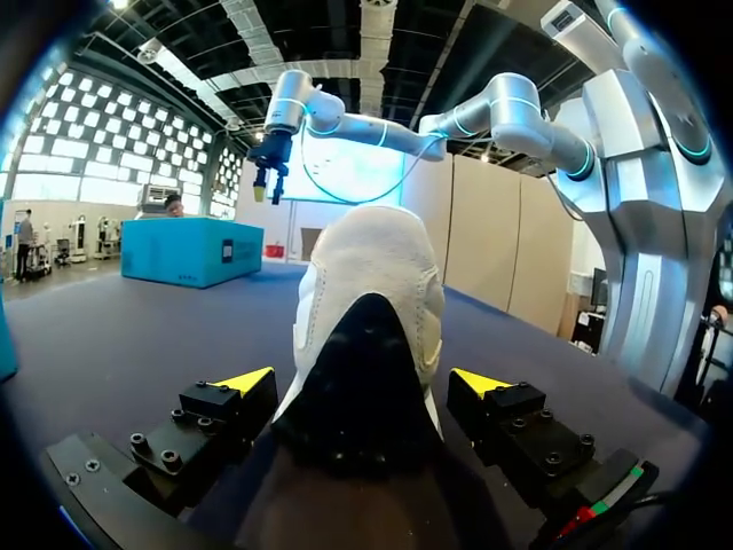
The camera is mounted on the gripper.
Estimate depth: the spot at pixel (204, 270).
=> around 15.8 inches
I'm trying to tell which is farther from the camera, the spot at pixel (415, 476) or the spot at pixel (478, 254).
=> the spot at pixel (478, 254)
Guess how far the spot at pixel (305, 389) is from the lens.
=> around 3.5 inches
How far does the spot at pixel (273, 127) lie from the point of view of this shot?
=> around 18.9 inches
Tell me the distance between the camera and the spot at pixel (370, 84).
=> around 129.2 inches
